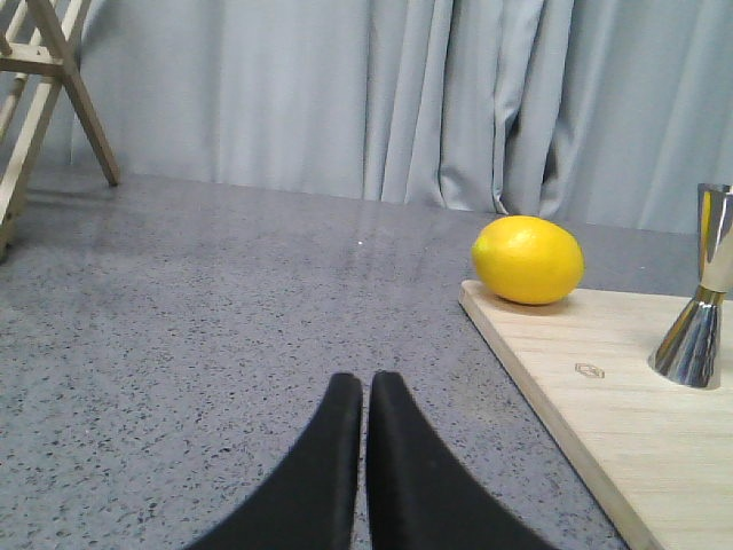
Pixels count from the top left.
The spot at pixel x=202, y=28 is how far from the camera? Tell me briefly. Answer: Roughly 0.687 meters.
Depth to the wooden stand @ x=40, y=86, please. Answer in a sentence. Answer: The camera is 0.475 meters from the wooden stand @ x=40, y=86.
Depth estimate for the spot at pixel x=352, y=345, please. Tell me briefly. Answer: Estimated at 0.365 meters.
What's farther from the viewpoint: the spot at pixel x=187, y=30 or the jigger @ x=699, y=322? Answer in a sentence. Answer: The spot at pixel x=187, y=30 sits farther back.
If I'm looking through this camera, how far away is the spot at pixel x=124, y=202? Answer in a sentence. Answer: Its depth is about 0.604 meters.
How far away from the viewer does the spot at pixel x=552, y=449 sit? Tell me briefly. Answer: Somewhere near 0.288 meters.
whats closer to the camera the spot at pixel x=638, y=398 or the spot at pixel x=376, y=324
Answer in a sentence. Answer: The spot at pixel x=638, y=398 is closer to the camera.
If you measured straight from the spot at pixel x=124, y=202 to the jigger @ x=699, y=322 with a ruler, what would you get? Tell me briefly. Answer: Best guess: 0.535 meters.
